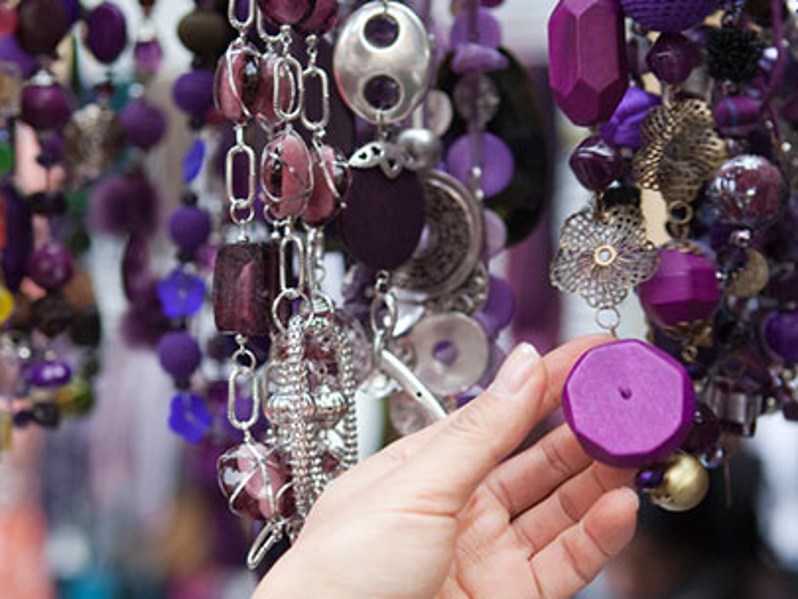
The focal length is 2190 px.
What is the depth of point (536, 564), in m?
0.77
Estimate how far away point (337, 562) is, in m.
0.70
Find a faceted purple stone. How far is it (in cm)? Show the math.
Position in the image: (629, 402)
Opposite edges: (566, 385), (690, 420)
Apparent size = sqrt((690 - 566)^2 + (420 - 385)^2) = 129 px
True size: about 4.2 cm
Depth = focal length * true size / apparent size = 2190 * 4.2 / 129 = 71.3 cm
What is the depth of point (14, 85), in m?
0.85
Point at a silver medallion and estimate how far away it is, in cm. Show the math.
Position in the image: (444, 239)
Opposite edges: (430, 296), (458, 182)
Apparent size = sqrt((458 - 430)^2 + (296 - 182)^2) = 117 px
True size: about 4.2 cm
Depth = focal length * true size / apparent size = 2190 * 4.2 / 117 = 78.6 cm
